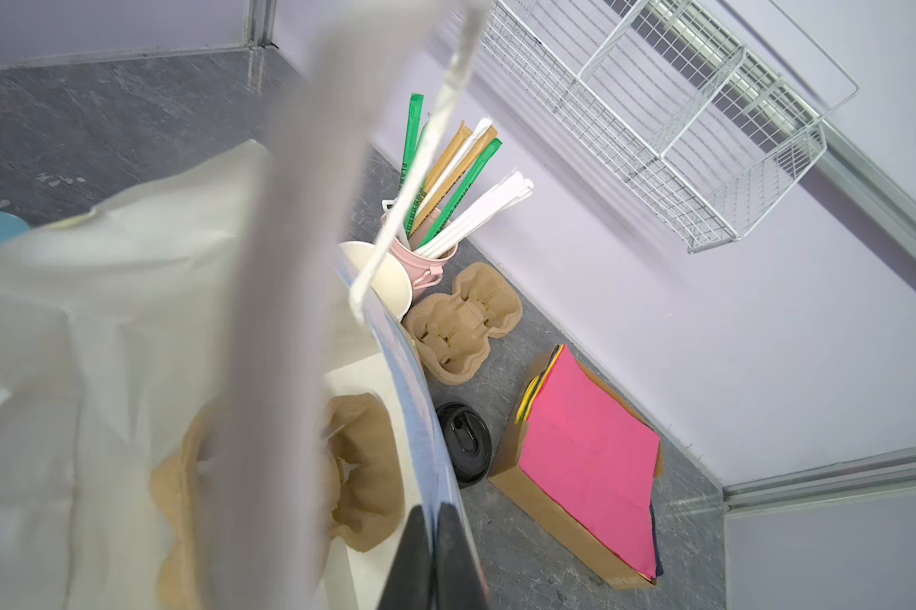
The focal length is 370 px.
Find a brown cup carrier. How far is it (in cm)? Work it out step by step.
Pixel: (455, 323)
Opposite edges: (435, 293), (489, 348)
Apparent size = √((489 - 435)² + (348 - 293)²) = 77 px
Actual size ≈ 9.7 cm
Depth = focal length × actual size / apparent size = 370 × 9.7 / 77 = 46.6 cm
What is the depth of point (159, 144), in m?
0.464
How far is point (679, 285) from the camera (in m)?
0.562
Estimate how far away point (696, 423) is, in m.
0.660
